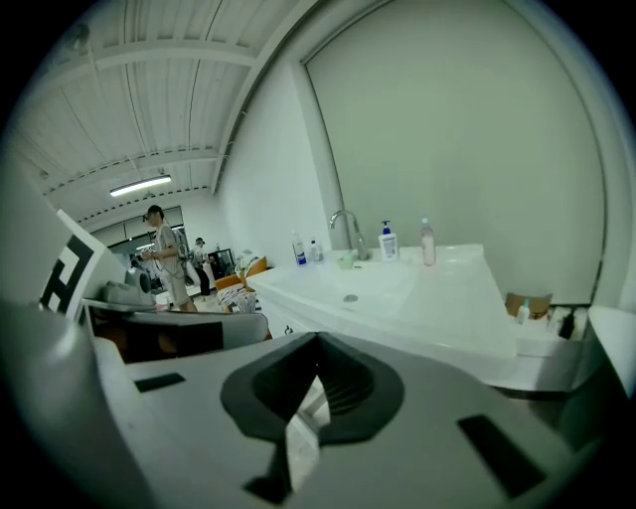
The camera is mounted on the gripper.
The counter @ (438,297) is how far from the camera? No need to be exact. around 28cm
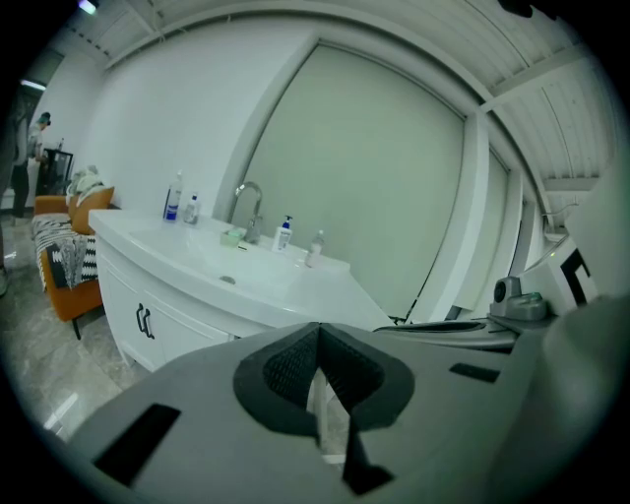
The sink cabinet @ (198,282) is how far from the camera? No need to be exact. around 23cm
